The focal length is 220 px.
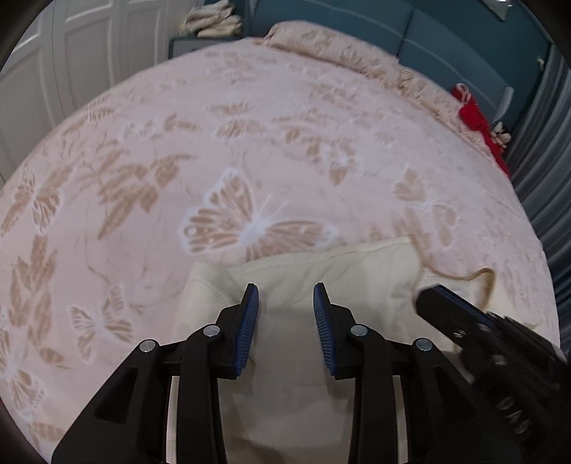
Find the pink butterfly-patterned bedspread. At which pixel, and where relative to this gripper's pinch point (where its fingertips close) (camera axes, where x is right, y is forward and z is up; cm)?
(232, 160), offset (-5.8, 9.7, 11.3)

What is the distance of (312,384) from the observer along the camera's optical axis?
0.123m

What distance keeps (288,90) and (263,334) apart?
1.465 feet

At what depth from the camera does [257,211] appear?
0.197m

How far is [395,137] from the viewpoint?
1.286 ft

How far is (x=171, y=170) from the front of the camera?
199 mm

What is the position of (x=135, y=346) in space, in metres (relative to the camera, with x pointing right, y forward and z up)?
(-0.102, 0.109, -0.077)

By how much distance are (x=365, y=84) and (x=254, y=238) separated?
2.580 feet

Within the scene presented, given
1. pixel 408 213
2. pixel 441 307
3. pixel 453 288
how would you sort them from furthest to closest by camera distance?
pixel 408 213 > pixel 453 288 > pixel 441 307

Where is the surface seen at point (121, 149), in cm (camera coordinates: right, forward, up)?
(-19.9, 19.8, 10.1)

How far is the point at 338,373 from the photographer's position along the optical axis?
63 mm

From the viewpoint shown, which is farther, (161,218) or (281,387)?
(161,218)

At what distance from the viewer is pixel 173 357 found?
2.53 inches

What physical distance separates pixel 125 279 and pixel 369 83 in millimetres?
931

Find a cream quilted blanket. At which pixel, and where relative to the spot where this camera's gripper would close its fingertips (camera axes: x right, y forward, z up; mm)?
[321,264], offset (28, 39, 10)

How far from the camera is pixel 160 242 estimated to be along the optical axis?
15.6 centimetres

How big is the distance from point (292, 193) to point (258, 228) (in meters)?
0.056

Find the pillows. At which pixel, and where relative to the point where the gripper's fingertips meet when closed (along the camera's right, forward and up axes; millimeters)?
(331, 46), offset (201, 561, 846)

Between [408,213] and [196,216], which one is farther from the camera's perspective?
[408,213]

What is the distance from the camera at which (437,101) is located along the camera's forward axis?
2.447 ft
